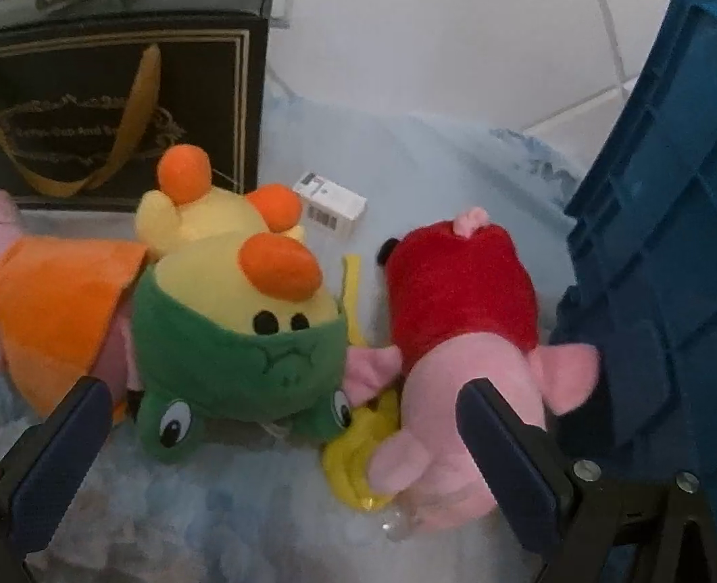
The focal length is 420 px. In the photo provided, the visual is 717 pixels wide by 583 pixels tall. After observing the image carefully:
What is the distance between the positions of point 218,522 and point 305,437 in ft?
0.253

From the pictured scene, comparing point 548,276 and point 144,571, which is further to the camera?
point 548,276

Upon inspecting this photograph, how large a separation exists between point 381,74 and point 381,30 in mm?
57

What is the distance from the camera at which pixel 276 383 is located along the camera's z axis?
0.188 metres

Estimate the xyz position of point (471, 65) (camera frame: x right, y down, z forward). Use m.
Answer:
(0.149, -0.268, 0.444)

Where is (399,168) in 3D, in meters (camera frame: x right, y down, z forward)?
(0.045, -0.128, 0.425)

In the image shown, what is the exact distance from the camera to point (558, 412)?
203 mm

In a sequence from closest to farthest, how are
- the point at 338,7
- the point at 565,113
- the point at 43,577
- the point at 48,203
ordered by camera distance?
the point at 43,577 → the point at 48,203 → the point at 338,7 → the point at 565,113

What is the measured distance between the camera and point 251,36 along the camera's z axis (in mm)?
209

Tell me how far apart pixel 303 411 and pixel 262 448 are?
0.046m

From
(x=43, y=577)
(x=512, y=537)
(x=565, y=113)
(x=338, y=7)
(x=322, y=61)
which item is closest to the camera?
(x=43, y=577)

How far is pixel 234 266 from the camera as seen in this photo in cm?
19.4

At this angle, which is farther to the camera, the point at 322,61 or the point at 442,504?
the point at 322,61

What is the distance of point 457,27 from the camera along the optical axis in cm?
40.3

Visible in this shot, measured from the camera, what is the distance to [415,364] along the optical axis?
0.742 ft

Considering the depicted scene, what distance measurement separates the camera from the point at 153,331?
6.95 inches

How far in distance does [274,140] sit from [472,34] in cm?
26.8

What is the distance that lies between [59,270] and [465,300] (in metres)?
0.226

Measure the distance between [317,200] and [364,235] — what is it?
0.174ft

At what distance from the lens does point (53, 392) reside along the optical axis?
17.8 cm

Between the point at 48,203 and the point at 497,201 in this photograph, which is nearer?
the point at 48,203

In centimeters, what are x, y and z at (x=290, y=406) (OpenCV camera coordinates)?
(-3.2, 5.8, 20.1)

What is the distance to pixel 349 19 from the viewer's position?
1.286 feet
